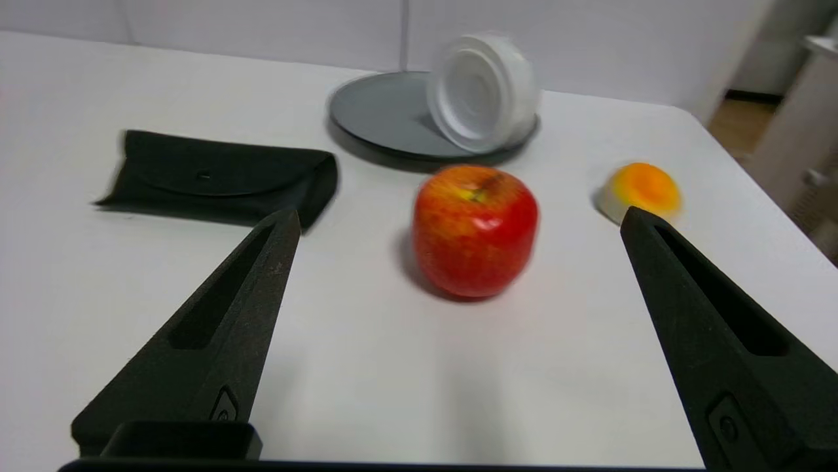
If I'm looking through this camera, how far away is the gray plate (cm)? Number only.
49.1
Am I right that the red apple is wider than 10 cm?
No.
